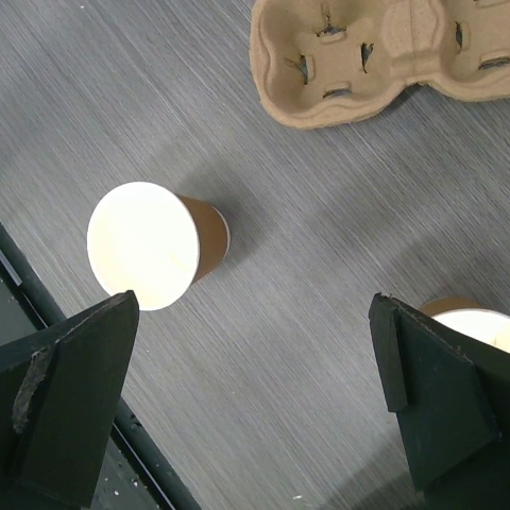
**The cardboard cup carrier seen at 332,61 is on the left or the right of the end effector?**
From the hand's current position, the cardboard cup carrier seen at 332,61 is to the right.

